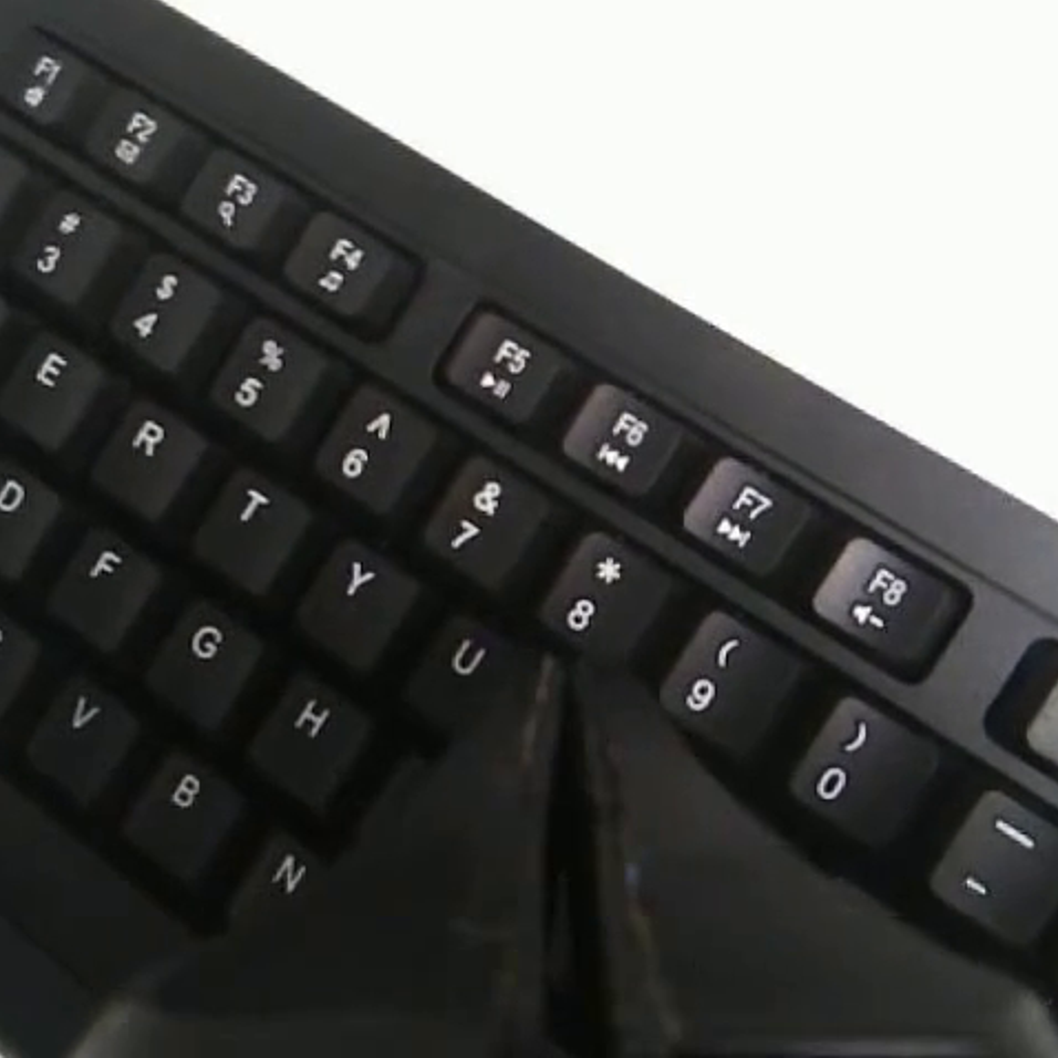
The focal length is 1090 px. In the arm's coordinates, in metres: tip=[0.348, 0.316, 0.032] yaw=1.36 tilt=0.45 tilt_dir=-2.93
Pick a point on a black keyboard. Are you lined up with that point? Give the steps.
Black keyboard: pixel (246, 428)
Going straight down, the gripper lands at: (593, 752)
Offset right in the picture ≈ -0.051 m
Offset up in the picture ≈ 0.042 m
Picture right, in the arm's axes = (cos(yaw), sin(yaw)) = (cos(1.36), sin(1.36)) = (0.209, 0.978)
Picture up, in the arm's axes = (-sin(yaw), cos(yaw)) = (-0.978, 0.209)
Move = offset right × picture right + offset up × picture up = -0.051 × (0.209, 0.978) + 0.042 × (-0.978, 0.209) = (-0.052, -0.041) m
Target = tip + move = (0.348, 0.316) + (-0.052, -0.041) = (0.296, 0.275) m
Distance to move = √((-0.052)² + (-0.041)²) = 0.066 m
Lined up (within 0.02 m)? 0.066 ≥ 0.02, so no
